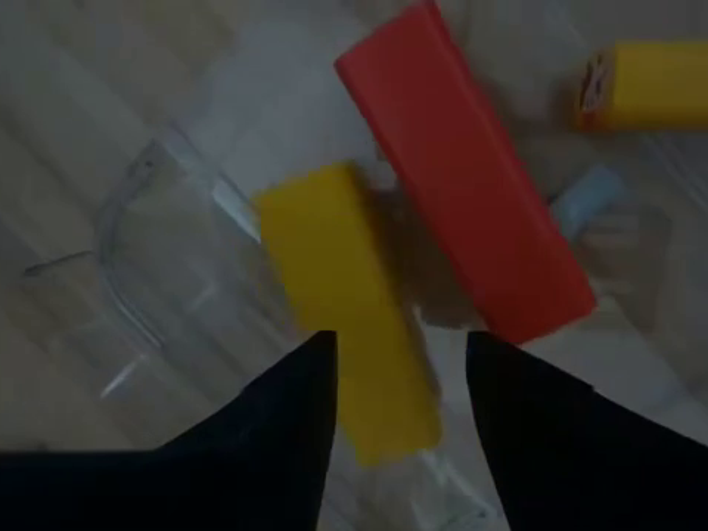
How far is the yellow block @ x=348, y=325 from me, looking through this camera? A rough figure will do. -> About 11 centimetres
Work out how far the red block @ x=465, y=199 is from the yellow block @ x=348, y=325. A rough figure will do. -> About 4 centimetres
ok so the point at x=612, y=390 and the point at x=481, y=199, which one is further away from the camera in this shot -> The point at x=612, y=390
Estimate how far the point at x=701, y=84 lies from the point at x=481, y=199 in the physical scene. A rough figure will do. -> About 4 centimetres
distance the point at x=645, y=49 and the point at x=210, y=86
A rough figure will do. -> About 10 centimetres
